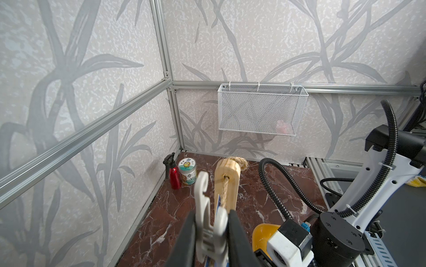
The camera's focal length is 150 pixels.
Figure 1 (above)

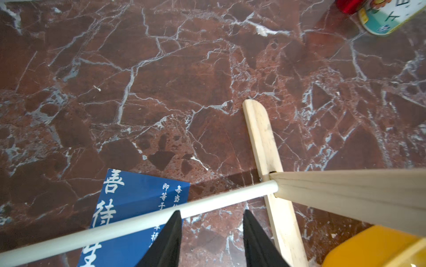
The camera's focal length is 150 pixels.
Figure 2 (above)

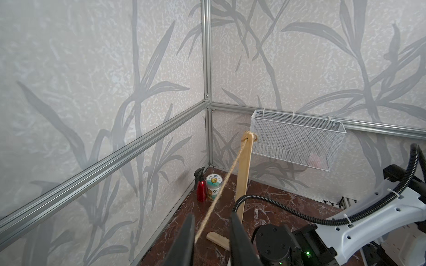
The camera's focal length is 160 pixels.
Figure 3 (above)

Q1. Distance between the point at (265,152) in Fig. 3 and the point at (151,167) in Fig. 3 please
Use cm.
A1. 53.0 cm

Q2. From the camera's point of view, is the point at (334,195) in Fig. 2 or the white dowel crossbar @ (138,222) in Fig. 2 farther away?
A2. the white dowel crossbar @ (138,222) in Fig. 2

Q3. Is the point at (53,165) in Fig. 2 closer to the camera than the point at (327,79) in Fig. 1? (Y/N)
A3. Y

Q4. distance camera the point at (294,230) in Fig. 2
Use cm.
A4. 17.9 cm

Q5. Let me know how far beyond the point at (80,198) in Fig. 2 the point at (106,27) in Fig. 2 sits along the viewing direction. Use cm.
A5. 6.0 cm

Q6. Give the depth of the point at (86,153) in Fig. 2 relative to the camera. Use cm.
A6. 18.1 cm

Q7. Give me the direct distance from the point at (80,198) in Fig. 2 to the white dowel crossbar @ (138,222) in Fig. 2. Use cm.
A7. 7.8 cm

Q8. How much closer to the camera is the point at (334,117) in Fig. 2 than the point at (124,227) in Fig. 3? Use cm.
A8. 27.3 cm

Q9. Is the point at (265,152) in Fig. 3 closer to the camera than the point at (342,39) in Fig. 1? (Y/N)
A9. N

